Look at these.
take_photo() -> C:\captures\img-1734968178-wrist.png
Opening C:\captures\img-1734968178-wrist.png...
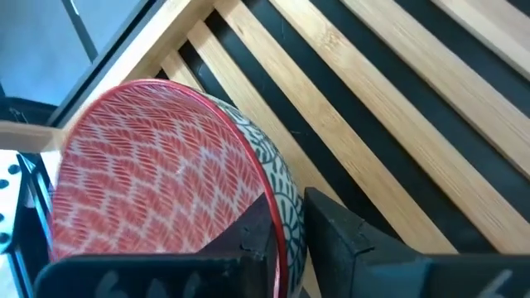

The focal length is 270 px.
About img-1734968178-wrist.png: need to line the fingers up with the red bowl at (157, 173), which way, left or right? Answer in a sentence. The side of the gripper that the red bowl at (157, 173) is on is the left.
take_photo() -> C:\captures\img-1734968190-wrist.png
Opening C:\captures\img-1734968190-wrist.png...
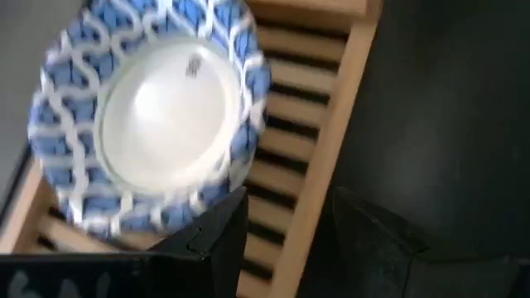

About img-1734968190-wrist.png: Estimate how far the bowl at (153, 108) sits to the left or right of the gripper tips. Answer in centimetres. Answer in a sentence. The arm's lateral step to align the jaws with the bowl at (153, 108) is 9.7 cm left.
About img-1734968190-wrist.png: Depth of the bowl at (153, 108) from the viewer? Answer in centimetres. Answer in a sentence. The camera sees the bowl at (153, 108) at a depth of 20.3 cm.
